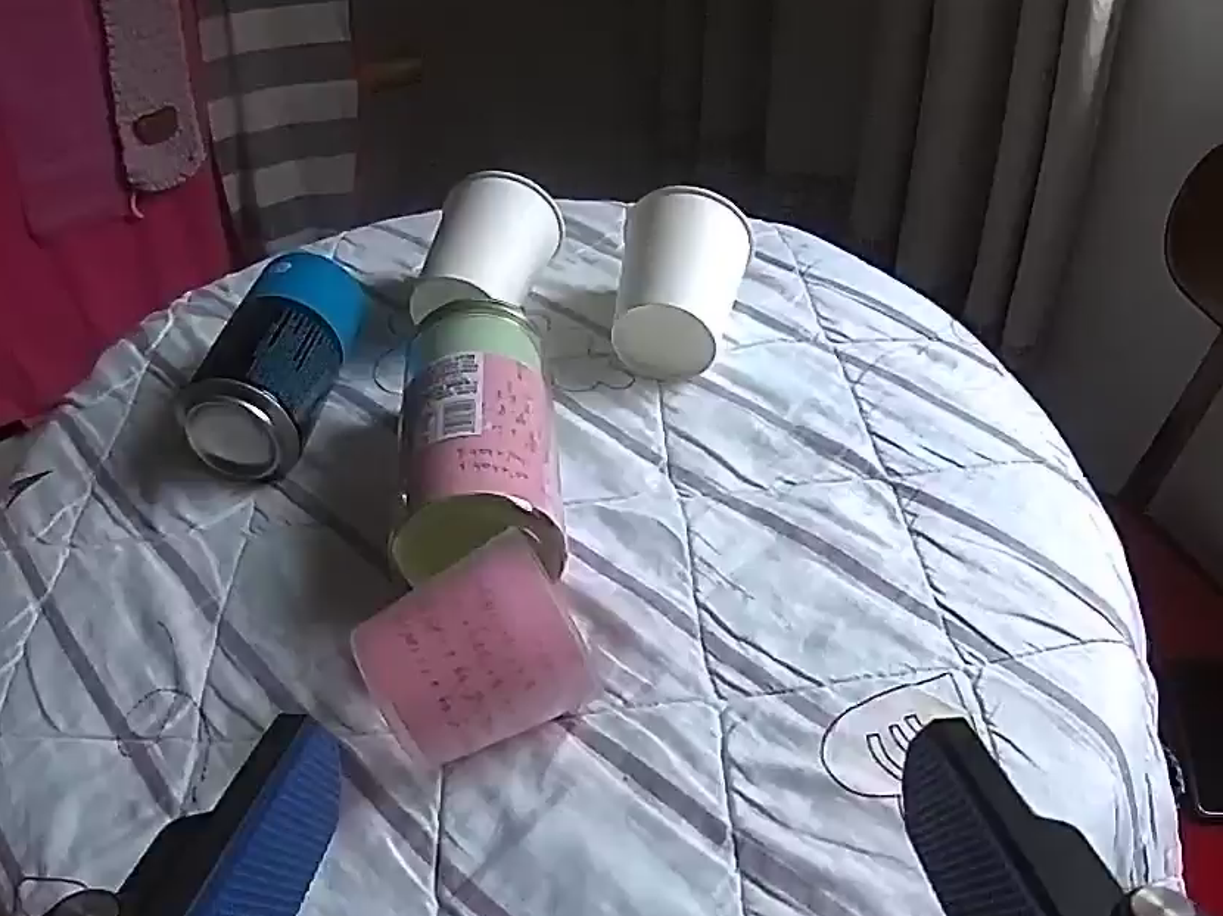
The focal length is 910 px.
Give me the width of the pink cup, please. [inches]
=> 2.7
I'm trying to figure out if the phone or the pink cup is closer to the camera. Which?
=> pink cup
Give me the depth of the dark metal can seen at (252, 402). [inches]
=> 15.0
